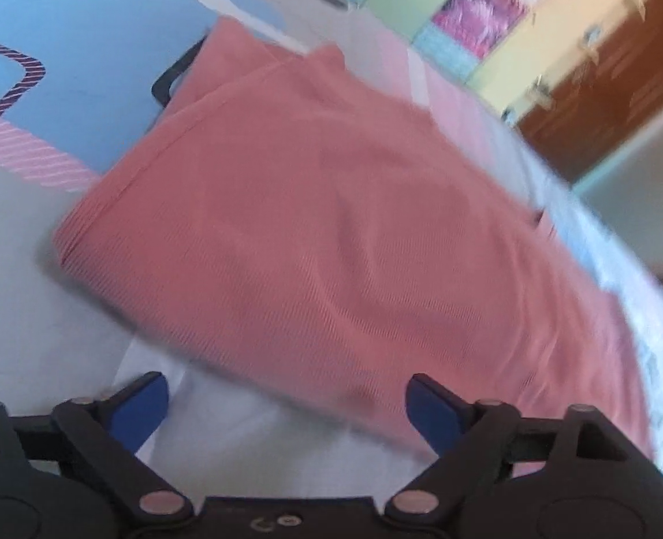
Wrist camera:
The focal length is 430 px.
### Next, the distance between the point at (587,47) and the point at (429,18). Measure in m.
1.220 m

### Estimate the distance that separates the point at (159,323) and the point at (3,473). Measure in m.
0.097 m

### What is the distance between the camera and the point at (429,18) in m?
2.103 m

### Could you estimate how far the point at (248,142) is from the camera in m?
0.199 m

### Range to the point at (587,47) in m?
2.261 m

### How far off is the point at (354,287) from the point at (248,142) in m?
0.087 m

### How far into the scene is the point at (159,323), counting from the camera in m?
0.146 m

